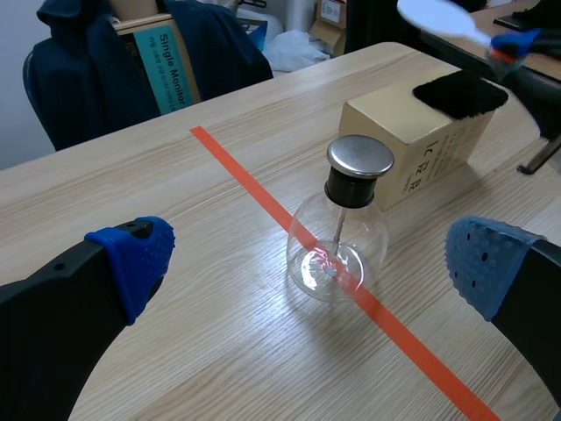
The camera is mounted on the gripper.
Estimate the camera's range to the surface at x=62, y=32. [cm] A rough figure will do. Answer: 54 centimeters.
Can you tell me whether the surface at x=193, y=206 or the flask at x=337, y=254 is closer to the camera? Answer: The flask at x=337, y=254.
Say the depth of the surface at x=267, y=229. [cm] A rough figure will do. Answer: 40 centimeters.
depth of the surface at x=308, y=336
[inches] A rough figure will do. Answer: 12 inches.
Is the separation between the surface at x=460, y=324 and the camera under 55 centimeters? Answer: Yes.
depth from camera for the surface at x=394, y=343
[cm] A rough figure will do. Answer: 31 centimeters.
